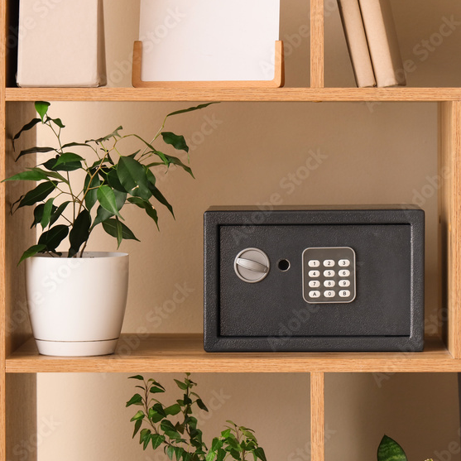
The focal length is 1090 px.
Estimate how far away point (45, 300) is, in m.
1.394
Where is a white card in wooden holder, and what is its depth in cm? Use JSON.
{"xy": [208, 36], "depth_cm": 141.5}
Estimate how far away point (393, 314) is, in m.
1.425
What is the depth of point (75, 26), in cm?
137.2
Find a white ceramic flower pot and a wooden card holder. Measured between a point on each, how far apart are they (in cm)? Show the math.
White ceramic flower pot: at (77, 302), depth ≈ 139.1 cm
Wooden card holder: at (208, 84), depth ≈ 139.6 cm
Gap across the image ≈ 32.5 cm
Depth gap = 139.6 − 139.1 = 0.5 cm
Distance = √(gap across the image² + depth gap²) = √(32.5² + 0.5²) = 32.5 cm
